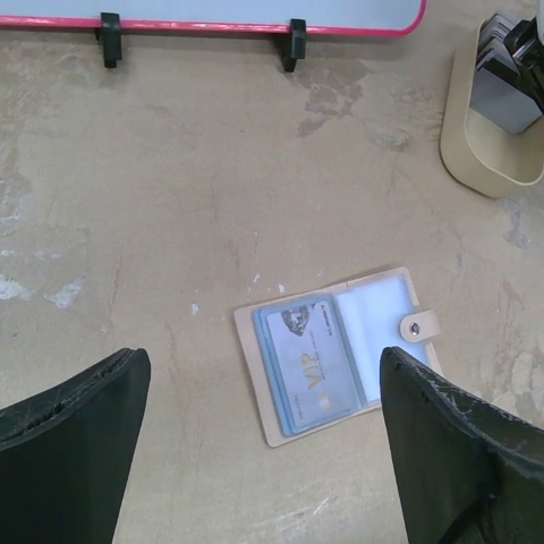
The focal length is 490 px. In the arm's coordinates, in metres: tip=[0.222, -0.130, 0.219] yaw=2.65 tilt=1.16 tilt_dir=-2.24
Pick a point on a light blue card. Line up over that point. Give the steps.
Light blue card: pixel (313, 368)
Where the gripper would land: (165, 394)
Error right in the picture ≈ 0.109 m
Error up in the picture ≈ 0.022 m
Picture right, in the arm's axes = (cos(yaw), sin(yaw)) = (cos(2.65), sin(2.65)) = (-0.882, 0.472)
Picture up, in the arm's axes = (-sin(yaw), cos(yaw)) = (-0.472, -0.882)
Move = error right × picture right + error up × picture up = 0.109 × (-0.882, 0.472) + 0.022 × (-0.472, -0.882) = (-0.107, 0.032) m
New position = tip + move = (0.222, -0.130) + (-0.107, 0.032) = (0.115, -0.098) m
Distance to move = √((-0.107)² + 0.032²) = 0.112 m
Lined up to begin with (within 0.02 m)? 0.112 ≥ 0.02, so no
